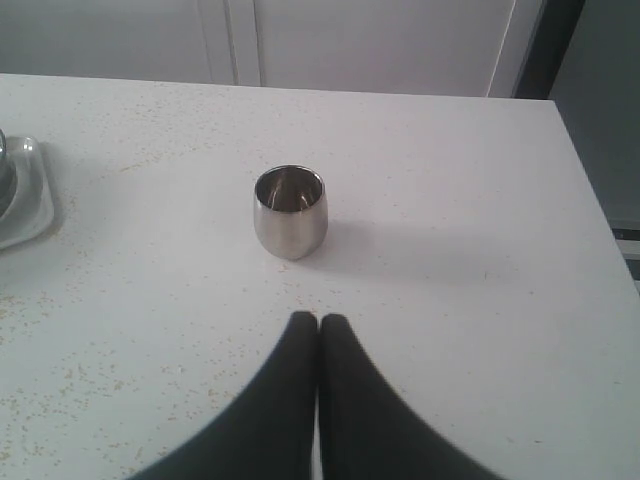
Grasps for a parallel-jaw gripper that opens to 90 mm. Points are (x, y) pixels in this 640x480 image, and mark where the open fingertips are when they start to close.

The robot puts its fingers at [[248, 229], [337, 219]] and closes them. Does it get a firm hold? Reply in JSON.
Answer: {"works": true}

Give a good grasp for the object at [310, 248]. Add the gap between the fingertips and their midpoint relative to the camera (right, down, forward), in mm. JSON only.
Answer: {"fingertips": [[244, 213], [335, 206]], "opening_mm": 90, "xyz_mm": [-28, -11, 486]}

